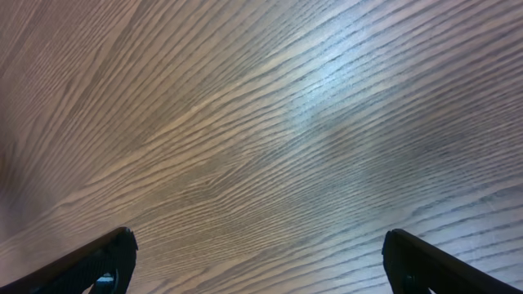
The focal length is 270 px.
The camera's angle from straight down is 26 deg.
